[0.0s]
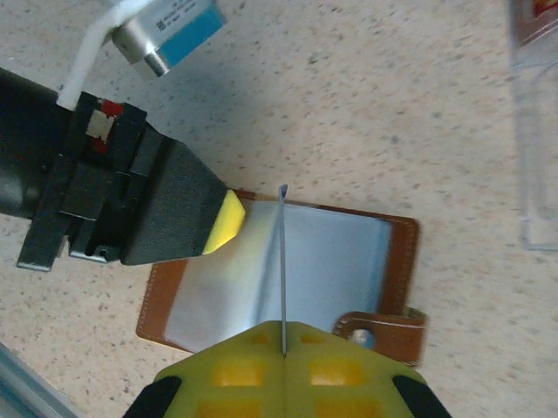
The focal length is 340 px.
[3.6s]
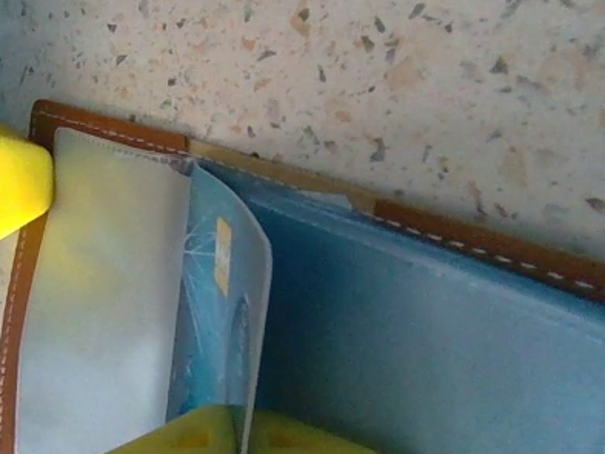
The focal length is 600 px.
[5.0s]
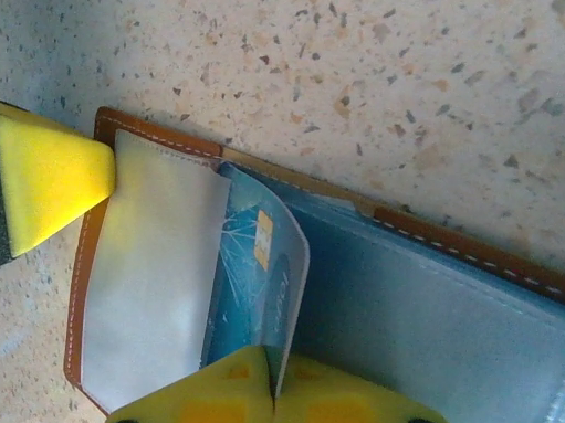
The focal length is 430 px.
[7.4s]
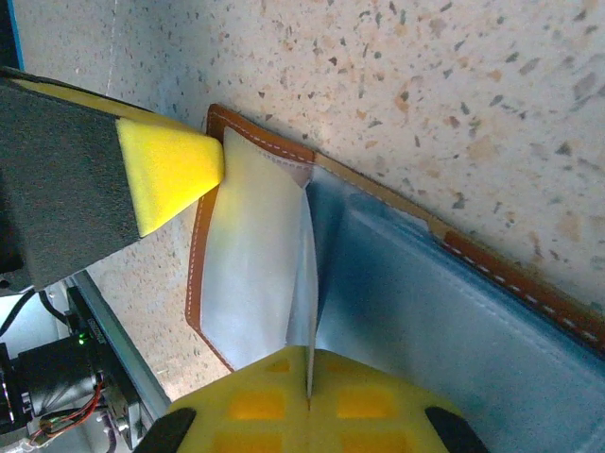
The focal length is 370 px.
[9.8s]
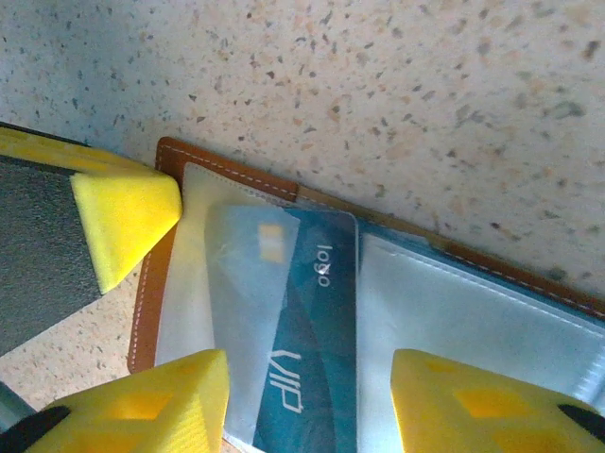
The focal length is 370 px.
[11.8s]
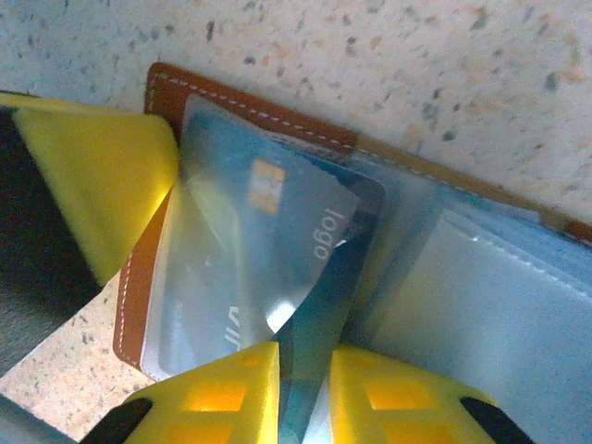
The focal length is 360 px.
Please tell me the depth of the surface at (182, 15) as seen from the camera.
The camera is 0.088 m from the surface at (182, 15).
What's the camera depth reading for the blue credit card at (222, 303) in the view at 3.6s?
The camera is 0.100 m from the blue credit card at (222, 303) in the view at 3.6s.
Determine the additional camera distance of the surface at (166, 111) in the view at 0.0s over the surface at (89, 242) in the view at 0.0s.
Close to 0.090 m.
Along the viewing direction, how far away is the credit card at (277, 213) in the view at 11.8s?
It's roughly 0.082 m from the lens.
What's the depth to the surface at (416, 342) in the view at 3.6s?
Estimated at 0.082 m.
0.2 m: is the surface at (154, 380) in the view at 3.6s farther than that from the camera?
no
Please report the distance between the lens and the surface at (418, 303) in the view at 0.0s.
I'd say 0.187 m.
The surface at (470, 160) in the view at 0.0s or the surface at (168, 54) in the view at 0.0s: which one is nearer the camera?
The surface at (168, 54) in the view at 0.0s is closer.
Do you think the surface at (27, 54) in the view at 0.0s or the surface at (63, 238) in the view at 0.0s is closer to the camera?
Closer: the surface at (63, 238) in the view at 0.0s
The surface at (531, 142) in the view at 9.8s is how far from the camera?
The depth is 0.083 m.
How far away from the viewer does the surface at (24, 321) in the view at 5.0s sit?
I'd estimate 0.198 m.
